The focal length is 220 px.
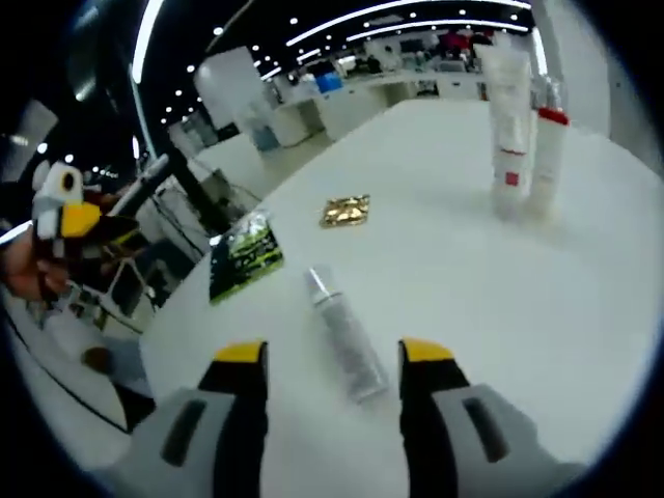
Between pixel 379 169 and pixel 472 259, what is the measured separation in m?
0.231

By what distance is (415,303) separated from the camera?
0.554ft

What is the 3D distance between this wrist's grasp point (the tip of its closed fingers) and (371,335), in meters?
0.043

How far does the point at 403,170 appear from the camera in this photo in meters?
0.322

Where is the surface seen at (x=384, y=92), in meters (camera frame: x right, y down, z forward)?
(0.644, -1.925, 2.172)

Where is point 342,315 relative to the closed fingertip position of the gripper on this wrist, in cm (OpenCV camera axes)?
(-0.4, -0.4, 2.6)

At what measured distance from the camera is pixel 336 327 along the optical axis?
0.486ft

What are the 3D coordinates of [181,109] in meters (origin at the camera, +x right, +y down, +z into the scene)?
(-3.468, -3.127, 3.288)

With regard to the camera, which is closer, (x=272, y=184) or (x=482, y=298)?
(x=482, y=298)

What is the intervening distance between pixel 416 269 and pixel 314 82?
10.624 feet

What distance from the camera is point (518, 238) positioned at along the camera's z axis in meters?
0.168

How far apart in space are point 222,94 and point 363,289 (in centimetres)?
461.9

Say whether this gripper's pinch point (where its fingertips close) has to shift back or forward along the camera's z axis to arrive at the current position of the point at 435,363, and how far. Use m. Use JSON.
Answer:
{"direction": "back", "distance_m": 0.050}

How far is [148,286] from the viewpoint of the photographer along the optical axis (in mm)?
1044

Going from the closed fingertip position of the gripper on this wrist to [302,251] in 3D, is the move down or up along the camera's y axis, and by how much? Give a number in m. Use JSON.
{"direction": "up", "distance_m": 0.049}

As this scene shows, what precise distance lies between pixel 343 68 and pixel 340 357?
5.491 meters

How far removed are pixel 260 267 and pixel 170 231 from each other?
1.469 m

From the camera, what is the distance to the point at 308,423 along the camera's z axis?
0.398 feet

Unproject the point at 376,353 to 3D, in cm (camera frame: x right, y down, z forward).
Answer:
(3.3, 8.2, 15.0)

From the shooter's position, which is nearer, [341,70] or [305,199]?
[305,199]

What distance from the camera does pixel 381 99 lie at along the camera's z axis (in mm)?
2154

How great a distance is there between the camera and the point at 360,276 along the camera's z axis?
208 mm

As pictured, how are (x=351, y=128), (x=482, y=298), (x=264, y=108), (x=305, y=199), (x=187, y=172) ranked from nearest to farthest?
1. (x=482, y=298)
2. (x=305, y=199)
3. (x=187, y=172)
4. (x=351, y=128)
5. (x=264, y=108)

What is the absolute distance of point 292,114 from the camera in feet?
10.010

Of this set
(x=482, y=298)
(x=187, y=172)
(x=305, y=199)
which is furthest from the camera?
(x=187, y=172)

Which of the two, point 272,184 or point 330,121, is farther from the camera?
point 330,121

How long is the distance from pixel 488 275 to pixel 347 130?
2.868 m
